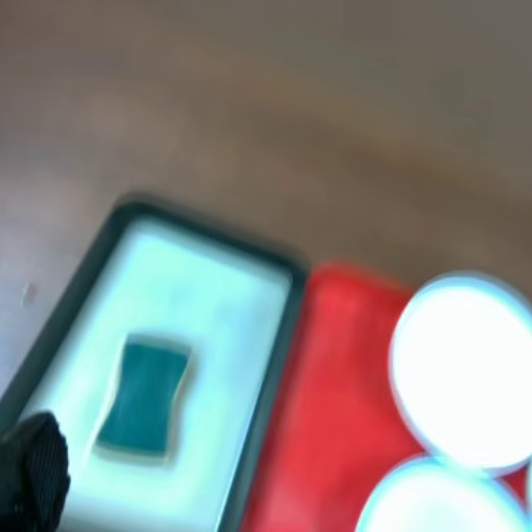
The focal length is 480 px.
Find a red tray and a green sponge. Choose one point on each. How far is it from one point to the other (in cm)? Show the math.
Red tray: at (339, 441), depth ≈ 42.6 cm
Green sponge: at (135, 429), depth ≈ 36.9 cm
Offset in the image plane ≈ 16.4 cm
Depth offset = 42.6 - 36.9 = 5.7 cm
Straight-line distance = √(offset in the image plane² + depth offset²) = √(16.4² + 5.7²) = 17.4 cm
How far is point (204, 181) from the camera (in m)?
0.521
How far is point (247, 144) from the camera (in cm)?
56.4
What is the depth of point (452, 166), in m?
0.658
